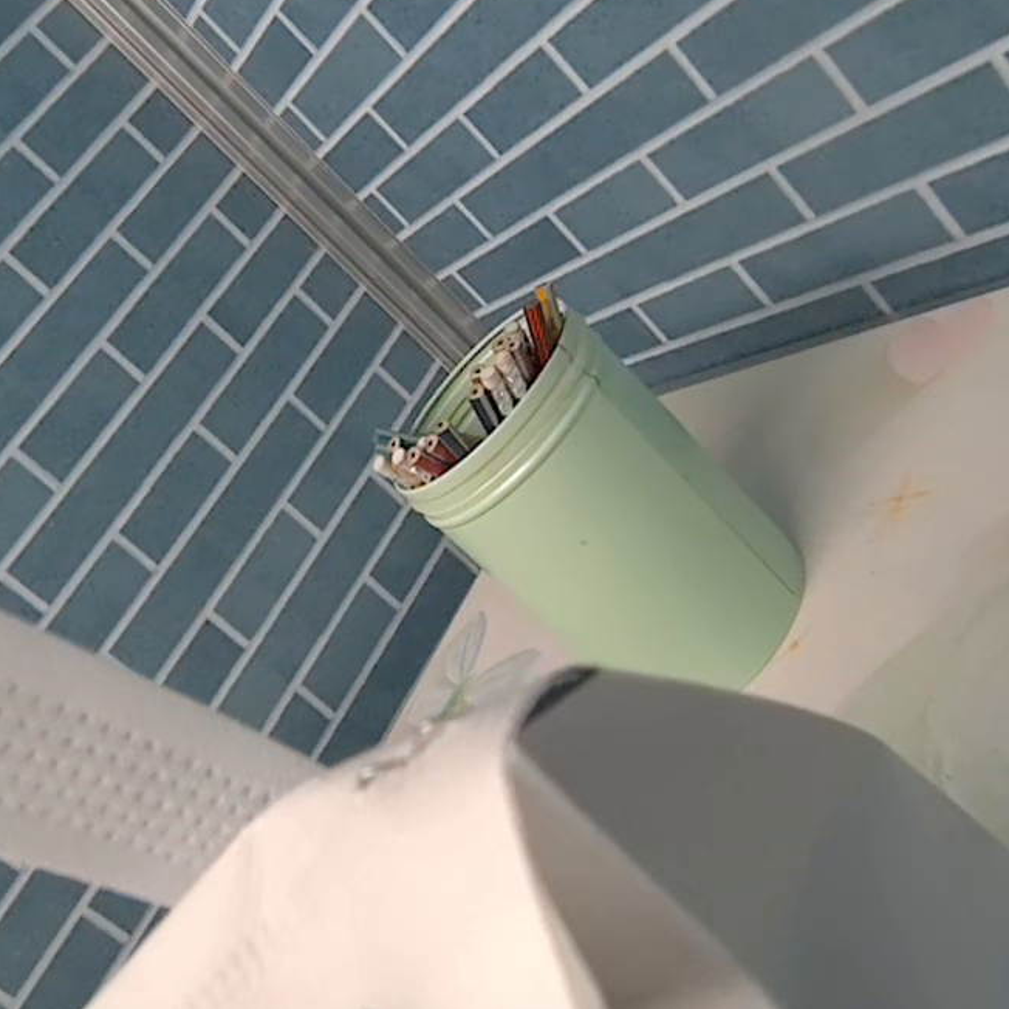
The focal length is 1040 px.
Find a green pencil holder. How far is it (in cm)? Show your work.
Position in the image: (608, 522)
Edge pixels: (504, 420), (768, 659)
Size in the image = √((768 - 504)² + (659 - 420)²) = 356 px
Real size ≈ 15.7 cm
Distance = focal length × real size / size in the image = 1040 × 15.7 / 356 = 45.9 cm
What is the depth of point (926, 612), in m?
0.407
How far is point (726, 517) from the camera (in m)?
0.450
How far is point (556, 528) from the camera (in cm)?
43.4
